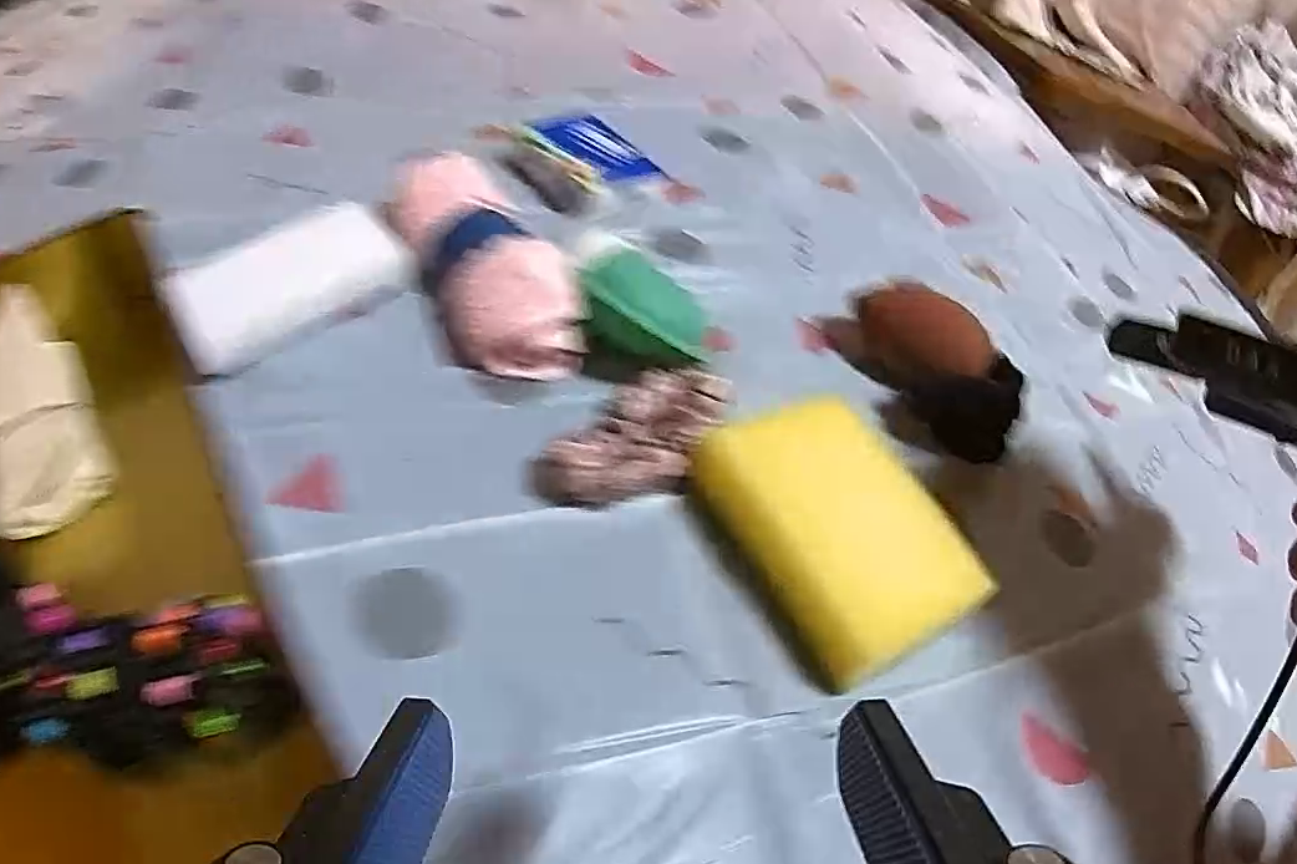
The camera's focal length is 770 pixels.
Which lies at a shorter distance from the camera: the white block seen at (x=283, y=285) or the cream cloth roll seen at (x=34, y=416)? The cream cloth roll.
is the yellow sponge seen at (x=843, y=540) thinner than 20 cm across Yes.
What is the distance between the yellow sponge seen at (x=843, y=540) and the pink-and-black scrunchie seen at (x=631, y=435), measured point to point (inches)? About 3.3 in.
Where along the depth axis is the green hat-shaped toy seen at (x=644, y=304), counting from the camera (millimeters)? About 288 mm.
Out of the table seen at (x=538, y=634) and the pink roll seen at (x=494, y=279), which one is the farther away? The pink roll.
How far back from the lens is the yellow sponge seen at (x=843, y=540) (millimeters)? About 251 mm.
